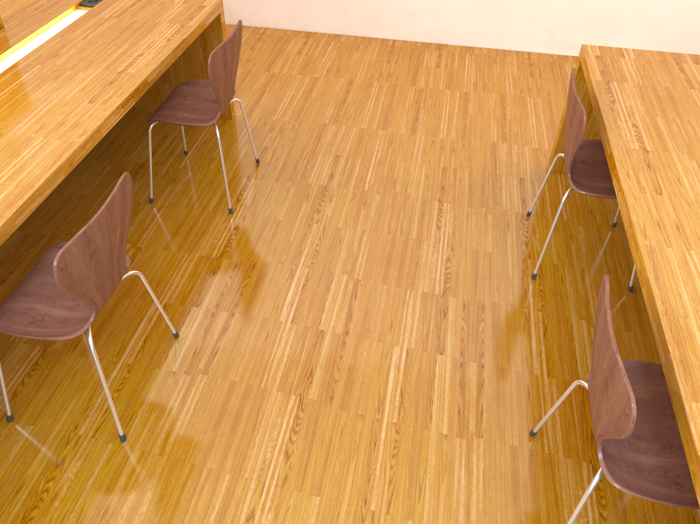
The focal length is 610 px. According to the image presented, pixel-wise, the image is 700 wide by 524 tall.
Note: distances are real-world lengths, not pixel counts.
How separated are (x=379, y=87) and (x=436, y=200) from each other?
1132mm

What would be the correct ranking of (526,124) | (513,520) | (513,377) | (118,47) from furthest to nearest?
1. (526,124)
2. (118,47)
3. (513,377)
4. (513,520)

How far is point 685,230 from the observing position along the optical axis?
1.63 meters

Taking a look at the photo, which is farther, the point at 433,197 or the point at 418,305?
the point at 433,197

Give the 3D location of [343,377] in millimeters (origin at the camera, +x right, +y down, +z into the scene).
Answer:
(-22, 377, 1982)

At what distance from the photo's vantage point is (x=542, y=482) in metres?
1.73

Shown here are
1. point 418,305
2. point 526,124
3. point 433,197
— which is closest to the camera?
point 418,305

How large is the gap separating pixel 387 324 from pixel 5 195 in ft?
4.10

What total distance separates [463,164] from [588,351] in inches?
47.1

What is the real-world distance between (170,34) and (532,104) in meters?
2.00

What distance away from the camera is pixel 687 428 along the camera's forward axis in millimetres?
1180

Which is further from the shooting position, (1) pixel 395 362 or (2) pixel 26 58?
(2) pixel 26 58

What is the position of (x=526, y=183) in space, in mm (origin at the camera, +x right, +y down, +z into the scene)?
(827, -368, 2854)

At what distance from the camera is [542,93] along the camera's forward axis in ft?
11.7

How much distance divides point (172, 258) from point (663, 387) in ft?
5.73

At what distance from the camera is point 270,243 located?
97.6 inches

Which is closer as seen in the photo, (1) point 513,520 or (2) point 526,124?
(1) point 513,520

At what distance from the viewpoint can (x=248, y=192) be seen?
2.74m

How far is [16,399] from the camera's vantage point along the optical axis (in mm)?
1888

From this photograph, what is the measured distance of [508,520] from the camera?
1641mm

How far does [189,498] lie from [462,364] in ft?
3.09

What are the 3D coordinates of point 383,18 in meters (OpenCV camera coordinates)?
(0.22, -1.61, 4.04)

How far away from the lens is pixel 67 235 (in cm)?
249
